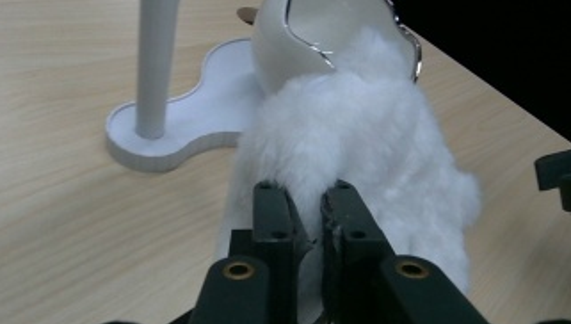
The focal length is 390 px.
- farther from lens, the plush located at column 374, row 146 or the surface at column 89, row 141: the surface at column 89, row 141
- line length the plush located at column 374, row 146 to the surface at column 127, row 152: 17.2 centimetres
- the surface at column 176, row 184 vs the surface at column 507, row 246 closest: the surface at column 176, row 184
